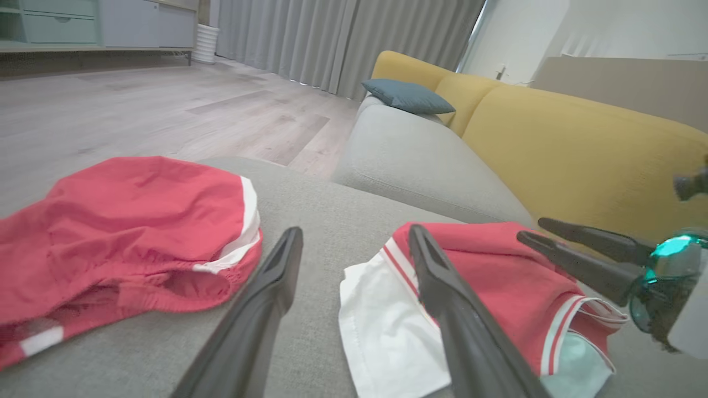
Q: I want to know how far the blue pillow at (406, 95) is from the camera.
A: around 163.5 centimetres
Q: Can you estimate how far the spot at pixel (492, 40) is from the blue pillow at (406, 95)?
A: around 157.0 centimetres
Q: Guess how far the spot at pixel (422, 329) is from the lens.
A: around 24.7 centimetres
